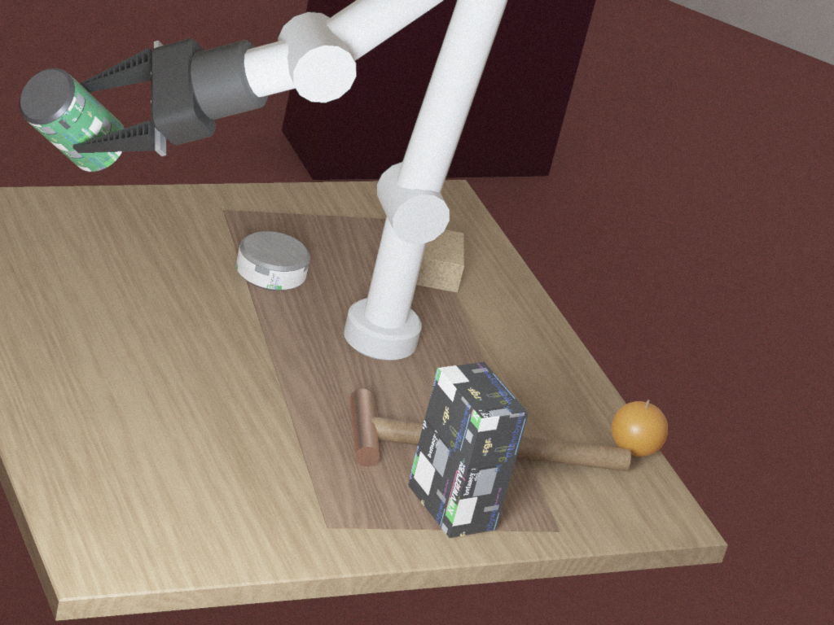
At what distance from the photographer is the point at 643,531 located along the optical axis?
9.291 ft

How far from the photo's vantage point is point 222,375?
2.92 meters

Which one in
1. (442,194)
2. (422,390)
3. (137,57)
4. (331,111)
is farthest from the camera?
(331,111)

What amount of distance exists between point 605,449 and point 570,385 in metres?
0.17

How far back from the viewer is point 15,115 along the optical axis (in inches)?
186.45

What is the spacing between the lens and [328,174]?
4765mm

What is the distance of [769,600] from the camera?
3968 millimetres

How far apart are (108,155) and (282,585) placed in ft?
1.67

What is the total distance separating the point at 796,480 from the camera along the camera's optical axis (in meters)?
4.26

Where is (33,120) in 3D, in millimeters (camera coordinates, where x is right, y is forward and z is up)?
(-398, 2708, 200)

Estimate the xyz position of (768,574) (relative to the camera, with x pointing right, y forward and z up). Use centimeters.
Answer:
(54.3, 402.3, -40.6)

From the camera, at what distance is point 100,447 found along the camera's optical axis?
2754 millimetres

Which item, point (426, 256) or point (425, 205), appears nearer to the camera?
point (425, 205)

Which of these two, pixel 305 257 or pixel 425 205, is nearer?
pixel 425 205

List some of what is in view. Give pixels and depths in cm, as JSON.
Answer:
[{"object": "hammer", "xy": [412, 430], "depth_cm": 285.9}, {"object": "box", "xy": [467, 449], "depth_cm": 269.2}]

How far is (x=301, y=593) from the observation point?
2.65m

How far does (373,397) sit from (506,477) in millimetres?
236

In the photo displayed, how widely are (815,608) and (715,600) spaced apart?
0.16 meters
